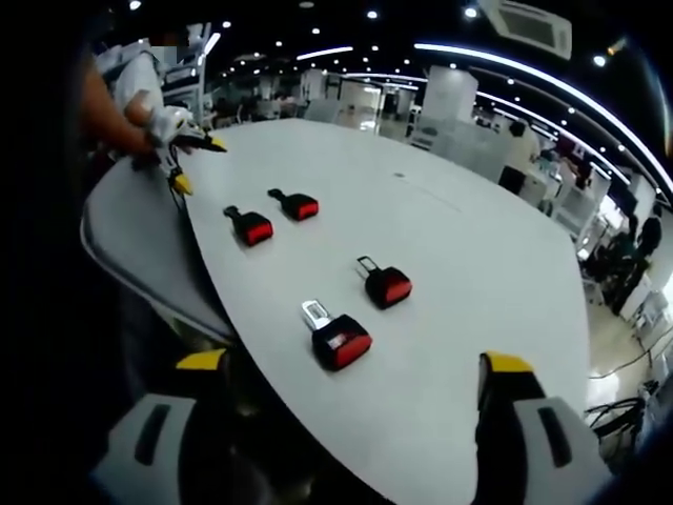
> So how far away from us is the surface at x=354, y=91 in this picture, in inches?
Looks like 165.6 in.
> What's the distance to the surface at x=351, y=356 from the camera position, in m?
Around 0.208 m.
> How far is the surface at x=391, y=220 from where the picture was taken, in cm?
That's 44.8 cm.
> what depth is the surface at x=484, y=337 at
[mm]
Approximately 249 mm.
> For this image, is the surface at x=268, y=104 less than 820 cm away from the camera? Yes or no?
Yes
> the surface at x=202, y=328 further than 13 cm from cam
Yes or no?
Yes
